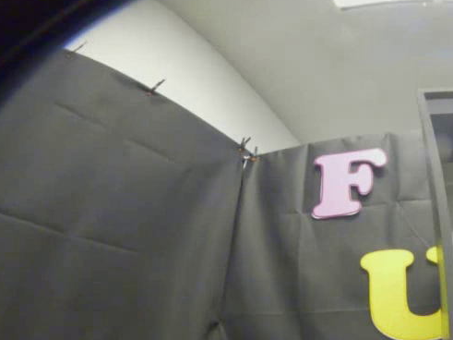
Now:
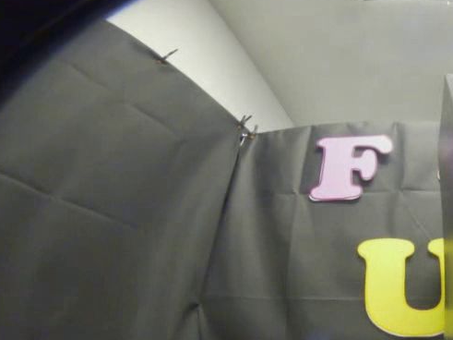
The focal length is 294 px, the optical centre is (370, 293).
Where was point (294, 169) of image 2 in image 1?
[296, 189]
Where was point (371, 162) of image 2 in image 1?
[367, 176]
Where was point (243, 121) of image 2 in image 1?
[243, 144]
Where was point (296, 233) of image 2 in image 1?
[302, 250]
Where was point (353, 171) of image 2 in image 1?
[351, 186]
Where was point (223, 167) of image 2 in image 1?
[229, 191]
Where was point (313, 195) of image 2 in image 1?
[315, 213]
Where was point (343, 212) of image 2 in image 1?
[345, 228]
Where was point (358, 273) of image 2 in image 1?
[362, 284]
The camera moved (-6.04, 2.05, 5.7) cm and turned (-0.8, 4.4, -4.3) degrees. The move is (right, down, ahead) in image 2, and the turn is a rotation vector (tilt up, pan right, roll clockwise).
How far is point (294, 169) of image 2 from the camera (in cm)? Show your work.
In image 1: (296, 189)
Lens distortion: too large to triangulate
Depth by eye ~ 107.0 cm
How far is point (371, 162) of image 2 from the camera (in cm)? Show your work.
In image 1: (367, 176)
Lens distortion: too large to triangulate
Depth by eye ~ 105.4 cm
